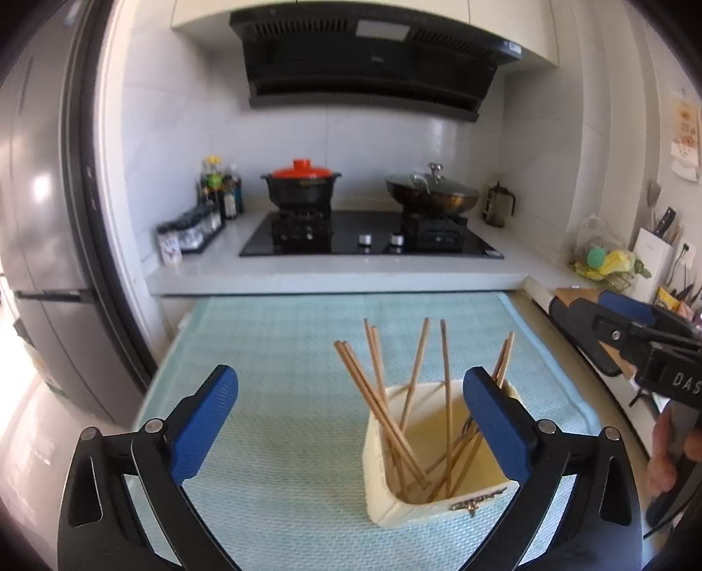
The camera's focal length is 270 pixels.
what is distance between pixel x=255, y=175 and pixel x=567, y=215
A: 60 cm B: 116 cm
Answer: B
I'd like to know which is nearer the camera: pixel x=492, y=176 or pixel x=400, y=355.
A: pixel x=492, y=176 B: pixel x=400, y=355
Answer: B
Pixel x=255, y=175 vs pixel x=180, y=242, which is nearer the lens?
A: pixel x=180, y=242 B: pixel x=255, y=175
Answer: A
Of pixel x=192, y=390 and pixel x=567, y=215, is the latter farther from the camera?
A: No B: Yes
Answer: B
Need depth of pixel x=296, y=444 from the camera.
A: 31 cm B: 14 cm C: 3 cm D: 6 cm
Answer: A
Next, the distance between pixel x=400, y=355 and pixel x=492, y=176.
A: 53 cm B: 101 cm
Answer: B
